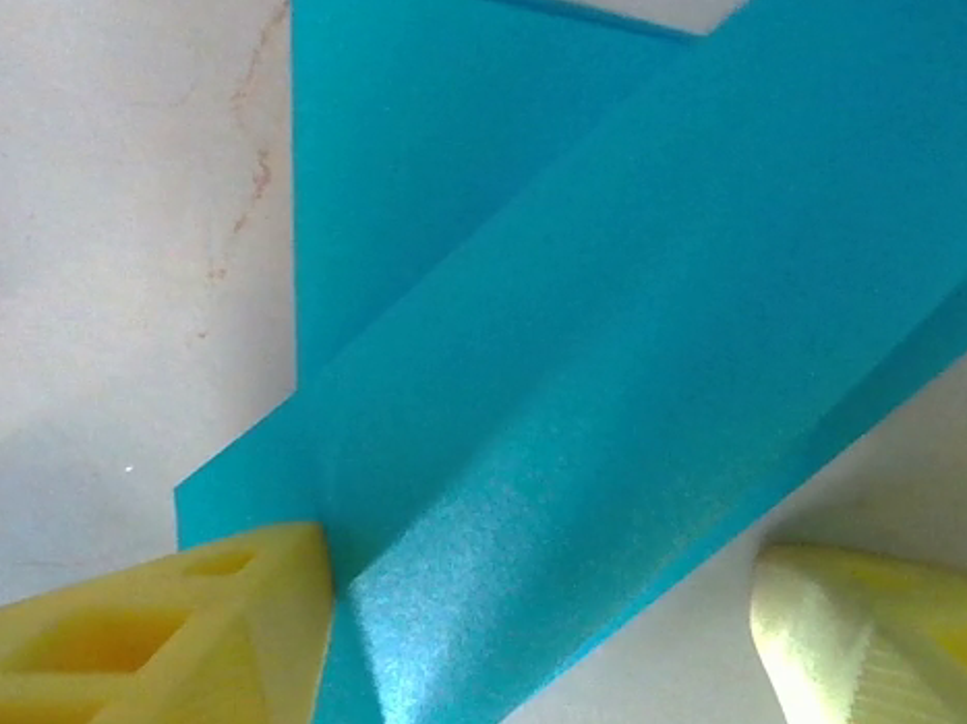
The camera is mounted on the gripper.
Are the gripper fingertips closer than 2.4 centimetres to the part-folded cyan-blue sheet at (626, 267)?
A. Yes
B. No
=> B
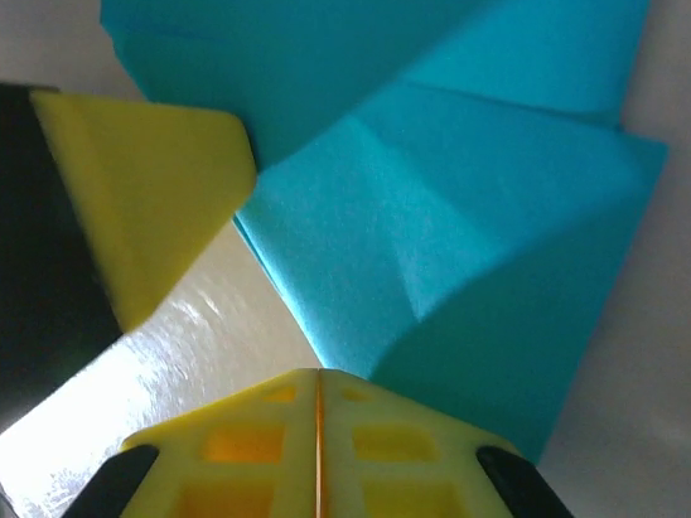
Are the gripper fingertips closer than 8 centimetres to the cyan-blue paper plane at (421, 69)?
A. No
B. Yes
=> B
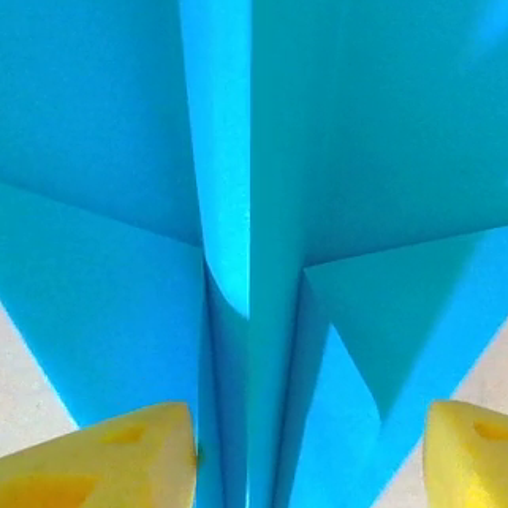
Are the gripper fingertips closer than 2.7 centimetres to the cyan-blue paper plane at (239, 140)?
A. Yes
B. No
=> B
